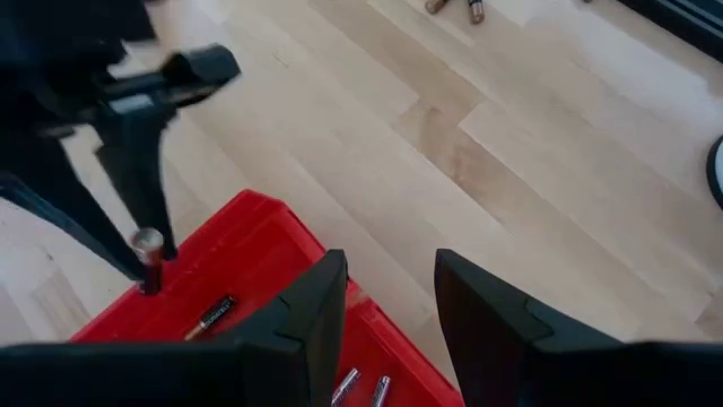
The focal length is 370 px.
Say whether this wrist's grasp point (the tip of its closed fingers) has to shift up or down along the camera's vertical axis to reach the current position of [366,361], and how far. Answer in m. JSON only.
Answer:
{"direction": "down", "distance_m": 0.111}

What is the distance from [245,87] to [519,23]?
0.310m

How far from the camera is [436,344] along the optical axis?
0.308m

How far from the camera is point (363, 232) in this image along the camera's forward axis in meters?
0.342

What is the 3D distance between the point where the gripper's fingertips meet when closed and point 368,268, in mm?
226

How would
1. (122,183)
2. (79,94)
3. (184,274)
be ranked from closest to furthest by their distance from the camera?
(79,94), (122,183), (184,274)

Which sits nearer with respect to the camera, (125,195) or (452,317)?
(452,317)

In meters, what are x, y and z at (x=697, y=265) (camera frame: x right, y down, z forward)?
(0.290, 0.053, 0.314)

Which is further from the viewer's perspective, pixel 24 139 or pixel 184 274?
pixel 184 274

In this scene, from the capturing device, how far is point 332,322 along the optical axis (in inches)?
2.95

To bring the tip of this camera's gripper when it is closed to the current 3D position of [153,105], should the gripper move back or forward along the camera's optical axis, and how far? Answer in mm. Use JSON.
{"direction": "forward", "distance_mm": 73}

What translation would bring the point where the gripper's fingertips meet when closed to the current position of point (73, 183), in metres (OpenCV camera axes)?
(-0.138, -0.027, 0.054)

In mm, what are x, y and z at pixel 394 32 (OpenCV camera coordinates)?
(39, -191, 411)

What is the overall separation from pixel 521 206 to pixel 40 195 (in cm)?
34.0

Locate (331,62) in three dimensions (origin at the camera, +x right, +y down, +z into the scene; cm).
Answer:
(-3.1, -15.4, 40.4)

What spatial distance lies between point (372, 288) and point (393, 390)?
0.083 metres

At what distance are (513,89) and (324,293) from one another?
37.3 centimetres

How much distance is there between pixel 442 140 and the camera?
1.202 ft

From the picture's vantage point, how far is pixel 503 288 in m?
0.078

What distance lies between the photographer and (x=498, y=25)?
15.96 inches

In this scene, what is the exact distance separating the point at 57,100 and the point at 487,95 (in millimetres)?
350

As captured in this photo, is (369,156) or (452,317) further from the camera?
(369,156)

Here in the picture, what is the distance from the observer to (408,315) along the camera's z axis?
31.7 cm

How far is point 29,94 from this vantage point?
0.154 metres

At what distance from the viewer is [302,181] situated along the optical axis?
0.362 m

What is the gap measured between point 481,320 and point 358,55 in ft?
1.241

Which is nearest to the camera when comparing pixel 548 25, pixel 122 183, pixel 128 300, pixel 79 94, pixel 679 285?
pixel 79 94
